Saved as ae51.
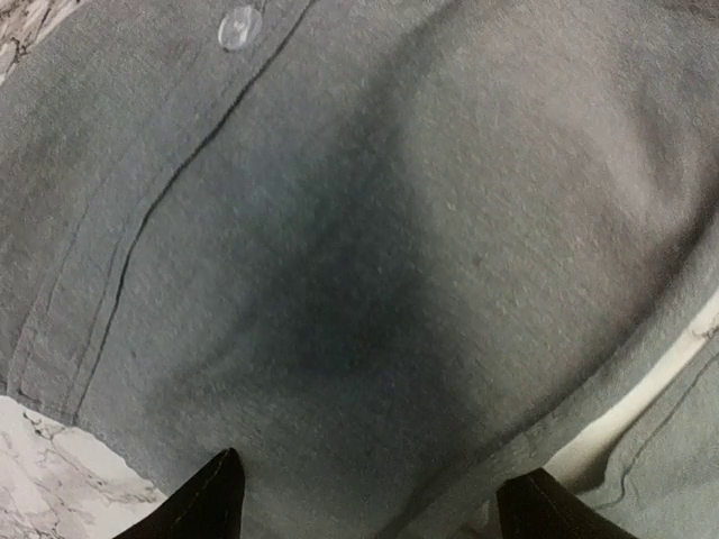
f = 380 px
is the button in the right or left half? left
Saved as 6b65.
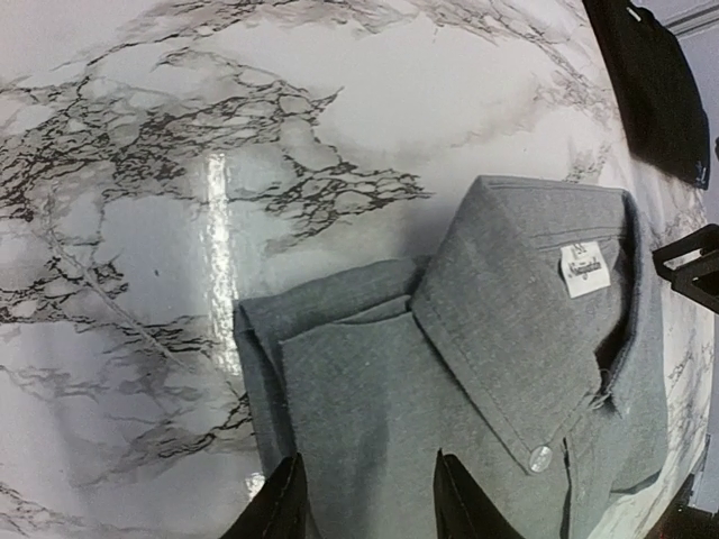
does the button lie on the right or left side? right
